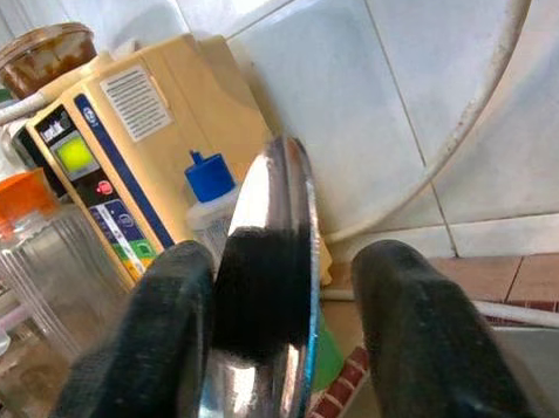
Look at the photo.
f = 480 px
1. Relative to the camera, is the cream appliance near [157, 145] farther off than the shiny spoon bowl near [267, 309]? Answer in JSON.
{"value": true}
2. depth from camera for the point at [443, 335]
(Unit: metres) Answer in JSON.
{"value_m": 0.066}
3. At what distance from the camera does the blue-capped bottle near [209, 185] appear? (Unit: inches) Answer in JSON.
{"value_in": 13.0}
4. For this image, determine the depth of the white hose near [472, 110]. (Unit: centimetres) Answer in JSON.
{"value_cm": 34.2}
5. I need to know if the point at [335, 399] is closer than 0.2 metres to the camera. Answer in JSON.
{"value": false}
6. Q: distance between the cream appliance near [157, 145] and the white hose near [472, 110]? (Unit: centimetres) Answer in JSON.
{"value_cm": 22.9}
